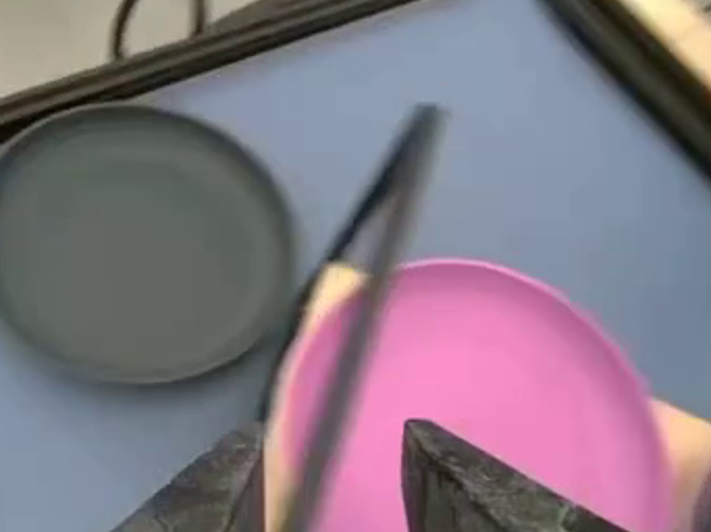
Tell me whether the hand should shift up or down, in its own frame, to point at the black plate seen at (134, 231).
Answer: Down.
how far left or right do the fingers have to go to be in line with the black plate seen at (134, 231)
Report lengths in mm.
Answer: 101 millimeters to the left.
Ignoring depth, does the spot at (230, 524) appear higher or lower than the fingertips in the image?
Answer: Lower.
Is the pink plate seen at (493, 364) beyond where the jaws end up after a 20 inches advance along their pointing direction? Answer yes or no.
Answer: No.
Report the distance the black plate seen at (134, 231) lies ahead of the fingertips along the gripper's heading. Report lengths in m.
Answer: 0.325 meters.
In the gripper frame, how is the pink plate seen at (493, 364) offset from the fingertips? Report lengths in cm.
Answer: 10.8 centimeters to the right / 8.6 centimeters down / 24.3 centimeters forward.
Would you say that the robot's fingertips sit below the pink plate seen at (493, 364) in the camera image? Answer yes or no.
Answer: Yes.
